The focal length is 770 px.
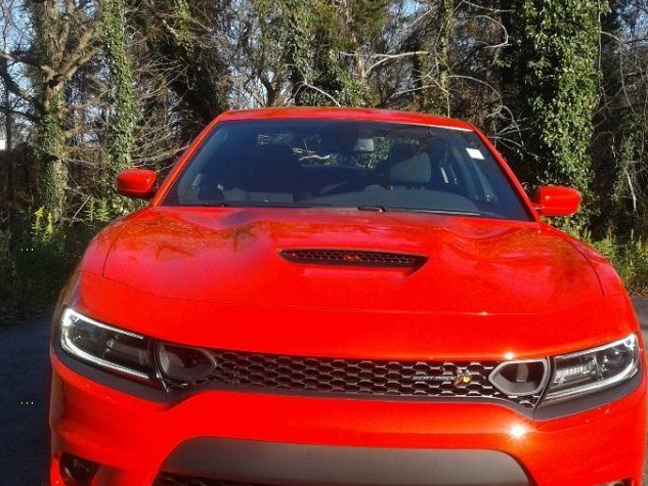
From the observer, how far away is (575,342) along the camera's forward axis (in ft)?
7.23

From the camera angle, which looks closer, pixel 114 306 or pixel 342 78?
pixel 114 306

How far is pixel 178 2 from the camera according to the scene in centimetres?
2134

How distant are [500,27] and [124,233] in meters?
16.6

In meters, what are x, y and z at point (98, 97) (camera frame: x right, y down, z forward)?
(-6.22, -4.01, 21.34)

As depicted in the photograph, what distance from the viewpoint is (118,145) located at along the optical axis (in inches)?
704

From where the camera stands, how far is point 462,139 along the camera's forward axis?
3990 millimetres

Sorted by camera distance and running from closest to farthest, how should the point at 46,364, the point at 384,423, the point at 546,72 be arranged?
the point at 384,423 < the point at 46,364 < the point at 546,72

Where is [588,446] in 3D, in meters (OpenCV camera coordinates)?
(0.73, 0.56, 2.14)

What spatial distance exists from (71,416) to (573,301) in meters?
1.54

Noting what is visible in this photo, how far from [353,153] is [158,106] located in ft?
58.9

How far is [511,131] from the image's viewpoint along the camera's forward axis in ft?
48.5

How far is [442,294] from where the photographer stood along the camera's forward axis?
2.27 metres

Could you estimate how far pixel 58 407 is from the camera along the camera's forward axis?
229cm

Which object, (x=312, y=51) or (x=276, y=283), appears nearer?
(x=276, y=283)

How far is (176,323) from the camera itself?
2146mm

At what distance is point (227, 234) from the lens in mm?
2723

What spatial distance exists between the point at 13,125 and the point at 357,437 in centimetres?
2543

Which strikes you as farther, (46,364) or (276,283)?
(46,364)

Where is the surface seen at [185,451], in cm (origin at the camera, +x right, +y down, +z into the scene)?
(-37, 56, 204)

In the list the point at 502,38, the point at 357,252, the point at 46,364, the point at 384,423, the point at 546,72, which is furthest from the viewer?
the point at 502,38

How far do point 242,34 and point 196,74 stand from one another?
1.90 m

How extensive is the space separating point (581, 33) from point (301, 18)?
708 cm
